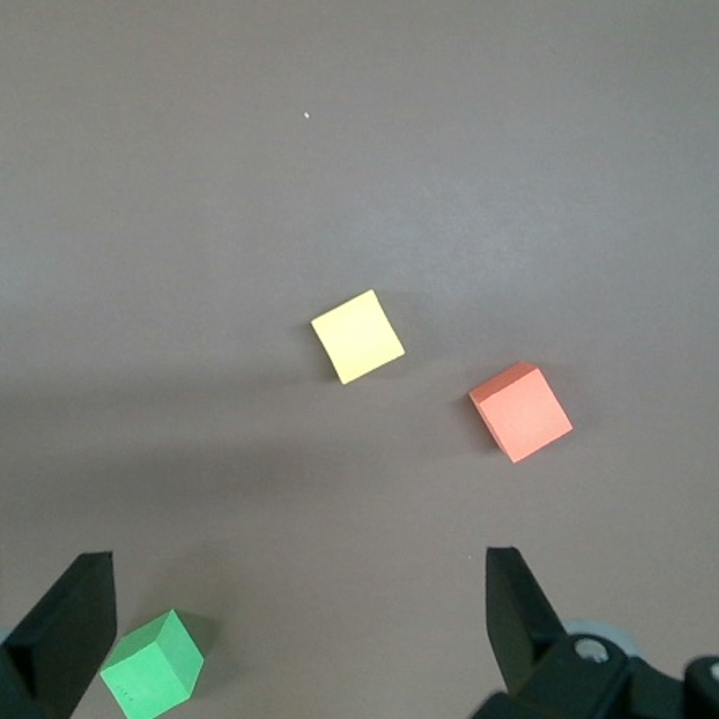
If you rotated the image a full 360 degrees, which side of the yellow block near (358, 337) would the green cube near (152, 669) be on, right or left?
left
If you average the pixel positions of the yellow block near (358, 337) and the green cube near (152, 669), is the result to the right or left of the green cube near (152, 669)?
right
